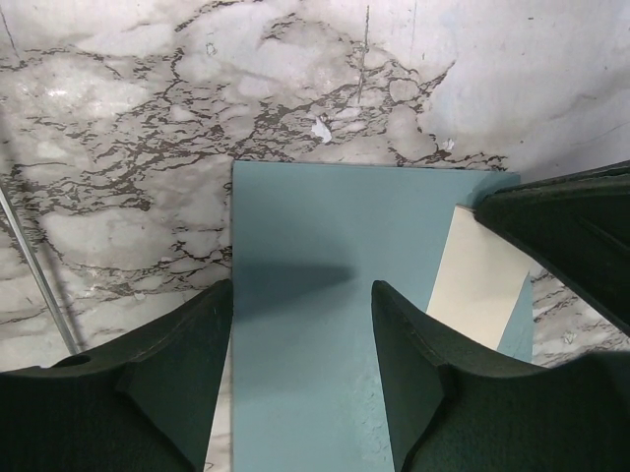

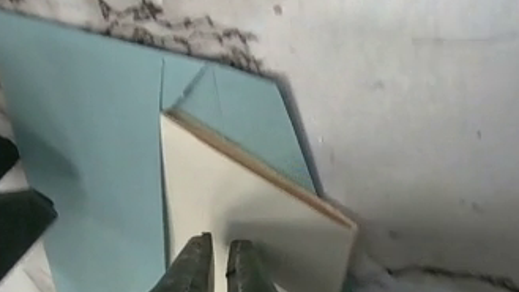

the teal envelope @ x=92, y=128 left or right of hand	left
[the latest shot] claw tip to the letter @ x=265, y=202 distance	2 centimetres
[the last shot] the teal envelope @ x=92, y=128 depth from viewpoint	19 centimetres
